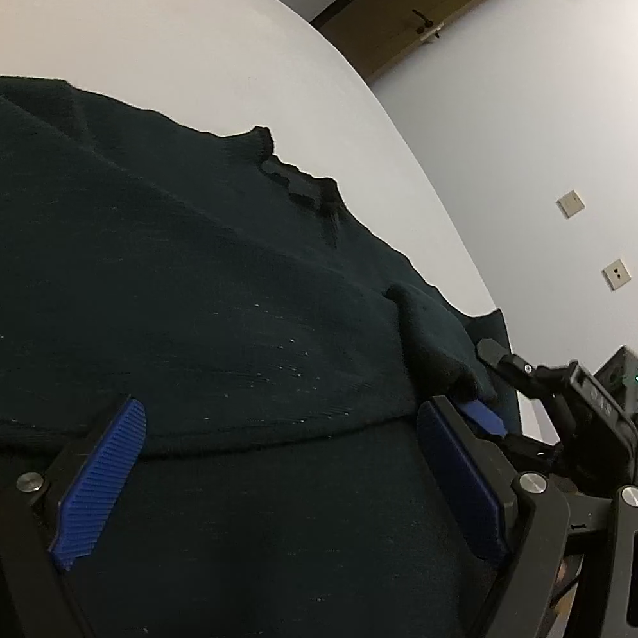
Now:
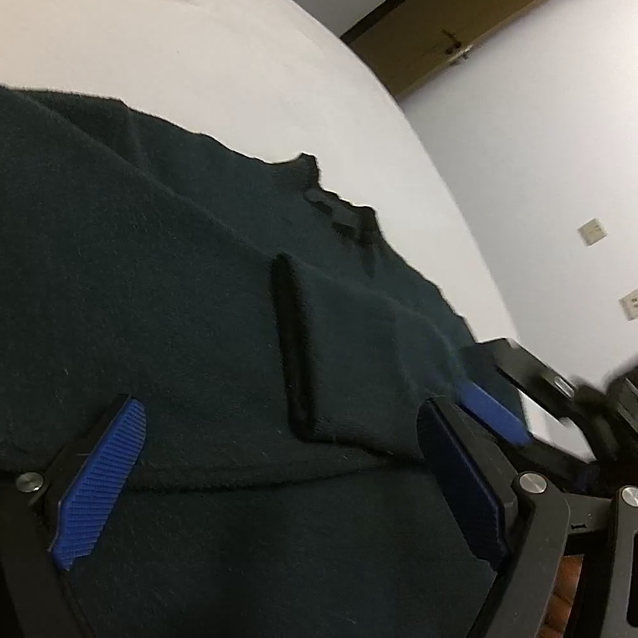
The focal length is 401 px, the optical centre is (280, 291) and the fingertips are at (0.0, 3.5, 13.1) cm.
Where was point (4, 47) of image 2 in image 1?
out of view
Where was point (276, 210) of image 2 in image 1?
[230, 183]
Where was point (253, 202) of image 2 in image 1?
[205, 176]
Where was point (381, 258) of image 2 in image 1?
[343, 228]
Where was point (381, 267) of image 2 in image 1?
[344, 237]
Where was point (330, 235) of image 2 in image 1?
[287, 206]
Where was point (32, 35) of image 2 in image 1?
out of view
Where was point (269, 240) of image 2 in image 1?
[223, 213]
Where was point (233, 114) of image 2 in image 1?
[185, 91]
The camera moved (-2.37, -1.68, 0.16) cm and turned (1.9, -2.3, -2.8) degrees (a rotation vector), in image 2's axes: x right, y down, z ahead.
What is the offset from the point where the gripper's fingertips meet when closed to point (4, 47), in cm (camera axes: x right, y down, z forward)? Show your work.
Same point in image 1: out of view, so can't triangulate
Depth ≈ 15.9 cm
Right of the camera ≈ -16.1 cm
Down from the camera ≈ -14.4 cm
Offset = (right, down, depth) - fingertips = (-16.1, -14.4, 15.9) - (0.0, 3.5, 13.1) = (-16.1, -17.9, 2.8) cm
Is that point where the fingertips would close? no
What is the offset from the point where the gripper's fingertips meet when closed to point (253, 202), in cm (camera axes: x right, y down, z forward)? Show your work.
Same point in image 1: (205, 176)
Lens distortion: too large to triangulate
Depth ≈ 26.0 cm
Right of the camera = (x - centre x) · depth / focal length = (253 - 280) · 26.0 / 401 = -1.8 cm
Down from the camera = (y - centre y) · depth / focal length = (202 - 291) · 26.0 / 401 = -5.8 cm
Offset = (right, down, depth) - fingertips = (-1.8, -5.8, 26.0) - (0.0, 3.5, 13.1) = (-1.8, -9.3, 12.9) cm
Is that point where the fingertips would close? no
